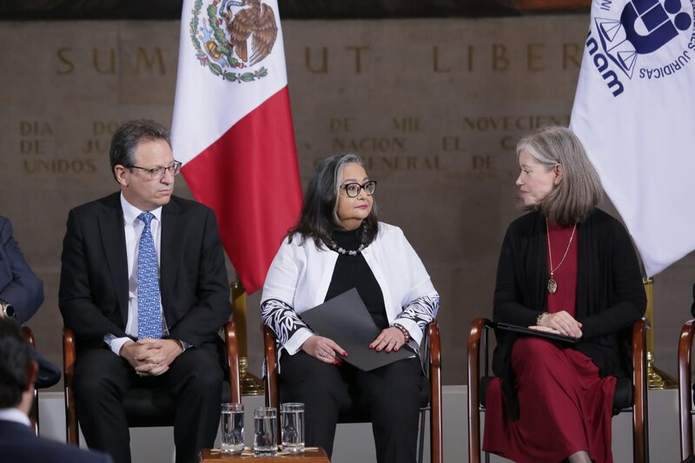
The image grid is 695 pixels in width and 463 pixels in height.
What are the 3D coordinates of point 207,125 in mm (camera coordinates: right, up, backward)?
(-656, 495, -10820)

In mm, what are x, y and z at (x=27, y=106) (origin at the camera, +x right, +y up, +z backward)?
(-1928, 753, -13945)

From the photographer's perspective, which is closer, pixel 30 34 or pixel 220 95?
pixel 220 95

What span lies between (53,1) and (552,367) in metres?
6.19

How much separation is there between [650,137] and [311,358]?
2.57 metres

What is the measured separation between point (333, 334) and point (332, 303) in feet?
0.41

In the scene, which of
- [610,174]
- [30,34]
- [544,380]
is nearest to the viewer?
[544,380]

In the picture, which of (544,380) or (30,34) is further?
(30,34)

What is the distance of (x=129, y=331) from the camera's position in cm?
908

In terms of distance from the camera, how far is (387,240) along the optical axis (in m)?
9.52

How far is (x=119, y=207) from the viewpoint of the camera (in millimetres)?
9273

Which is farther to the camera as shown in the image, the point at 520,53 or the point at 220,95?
the point at 520,53

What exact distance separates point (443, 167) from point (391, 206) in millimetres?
399

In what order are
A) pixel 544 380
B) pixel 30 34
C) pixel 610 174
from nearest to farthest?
pixel 544 380 < pixel 610 174 < pixel 30 34

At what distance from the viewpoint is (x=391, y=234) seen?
955cm

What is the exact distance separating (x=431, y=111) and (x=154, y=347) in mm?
5755

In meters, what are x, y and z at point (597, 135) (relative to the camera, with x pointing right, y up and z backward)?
(1.15, 0.44, -10.70)

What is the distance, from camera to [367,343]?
8.90 meters

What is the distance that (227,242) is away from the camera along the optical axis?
10828 mm

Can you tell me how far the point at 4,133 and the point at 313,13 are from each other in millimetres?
1998

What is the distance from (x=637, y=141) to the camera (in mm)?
10680

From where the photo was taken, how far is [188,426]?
8398 millimetres

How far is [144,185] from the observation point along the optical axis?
29.8 feet
